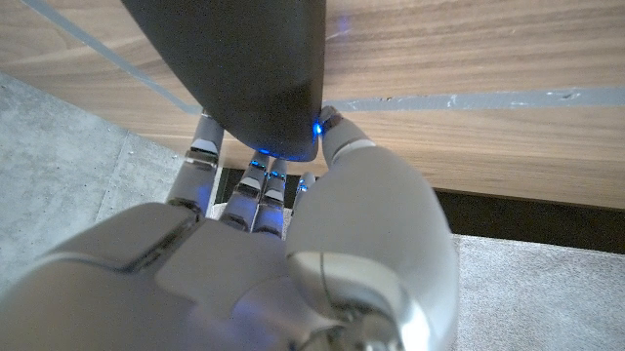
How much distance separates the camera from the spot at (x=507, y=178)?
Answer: 10.6 in.
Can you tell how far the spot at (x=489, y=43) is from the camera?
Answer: 4.4 in.
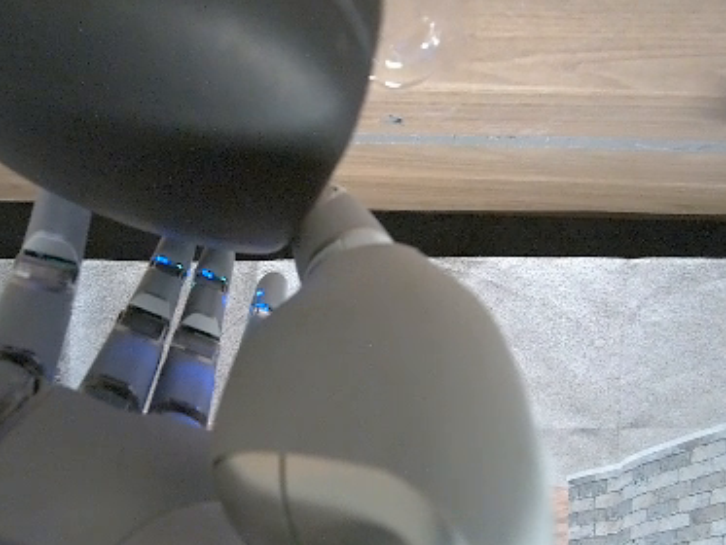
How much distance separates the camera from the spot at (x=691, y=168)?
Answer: 17.9 in.
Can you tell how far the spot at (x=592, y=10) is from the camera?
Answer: 8.3 in.
